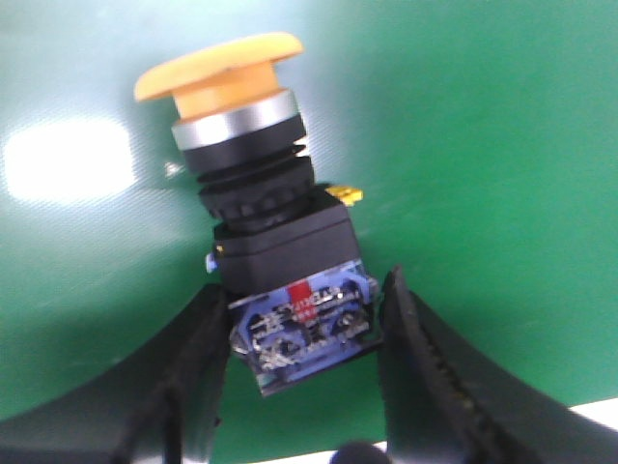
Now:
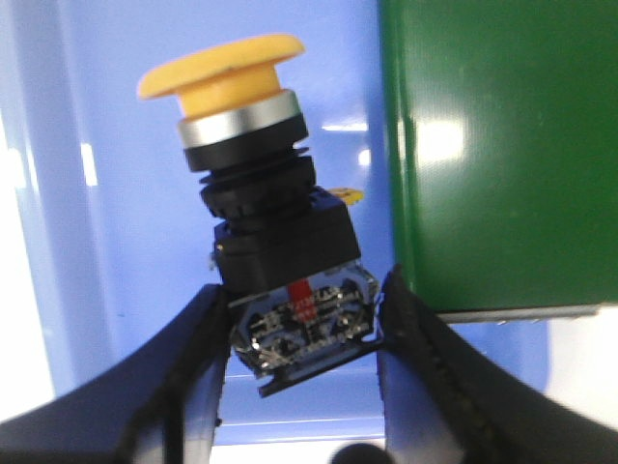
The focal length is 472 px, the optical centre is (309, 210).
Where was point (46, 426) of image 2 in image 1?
on the gripper
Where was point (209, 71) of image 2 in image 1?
moved
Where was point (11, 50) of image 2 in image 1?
out of view
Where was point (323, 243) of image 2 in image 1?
moved
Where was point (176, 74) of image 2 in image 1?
moved
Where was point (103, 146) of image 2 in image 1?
out of view
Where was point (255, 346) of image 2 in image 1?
moved
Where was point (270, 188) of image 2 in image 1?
moved
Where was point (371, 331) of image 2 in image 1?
moved
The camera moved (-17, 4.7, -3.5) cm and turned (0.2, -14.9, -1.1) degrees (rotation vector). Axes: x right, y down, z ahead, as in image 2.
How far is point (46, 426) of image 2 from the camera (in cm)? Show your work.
Same point in image 1: it moves with the camera, so can't triangulate
Estimated depth ≈ 6.1 cm
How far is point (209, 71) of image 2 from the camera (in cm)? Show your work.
Same point in image 1: it moved, so can't triangulate
Estimated depth ≈ 10.0 cm
